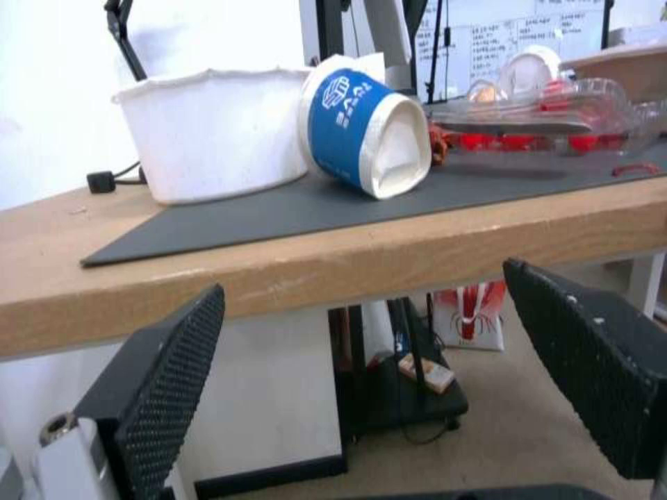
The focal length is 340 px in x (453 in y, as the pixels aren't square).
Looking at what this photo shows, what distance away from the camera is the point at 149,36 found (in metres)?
0.718

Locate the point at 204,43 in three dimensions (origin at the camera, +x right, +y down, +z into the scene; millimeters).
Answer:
(-281, -346, 729)

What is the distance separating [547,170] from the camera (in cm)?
25.8

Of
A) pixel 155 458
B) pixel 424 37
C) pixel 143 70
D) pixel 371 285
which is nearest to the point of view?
pixel 155 458

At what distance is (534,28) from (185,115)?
2.913 metres

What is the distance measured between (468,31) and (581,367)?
2780 millimetres

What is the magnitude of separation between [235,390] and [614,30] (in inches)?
127.00

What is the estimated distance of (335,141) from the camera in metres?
0.268

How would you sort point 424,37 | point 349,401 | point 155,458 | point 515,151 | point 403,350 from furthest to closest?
point 424,37 > point 403,350 > point 349,401 > point 515,151 > point 155,458

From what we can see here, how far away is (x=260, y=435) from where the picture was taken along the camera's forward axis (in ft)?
3.174

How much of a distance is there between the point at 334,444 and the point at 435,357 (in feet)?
1.596

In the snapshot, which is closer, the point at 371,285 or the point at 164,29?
the point at 371,285

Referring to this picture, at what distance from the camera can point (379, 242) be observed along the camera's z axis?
0.575 feet

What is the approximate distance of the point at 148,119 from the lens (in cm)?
31.0

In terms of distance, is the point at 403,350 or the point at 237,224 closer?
the point at 237,224

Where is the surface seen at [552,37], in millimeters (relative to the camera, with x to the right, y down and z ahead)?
(1620, -1208, 2472)

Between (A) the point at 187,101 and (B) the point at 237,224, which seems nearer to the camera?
(B) the point at 237,224

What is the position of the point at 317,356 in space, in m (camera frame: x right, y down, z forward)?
(-0.045, 0.209, 0.926)

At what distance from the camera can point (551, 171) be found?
0.825 feet

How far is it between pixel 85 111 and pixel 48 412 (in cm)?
61.3

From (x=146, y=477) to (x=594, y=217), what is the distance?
0.212 m

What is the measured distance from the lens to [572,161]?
269 mm

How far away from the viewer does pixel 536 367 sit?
50.79 inches
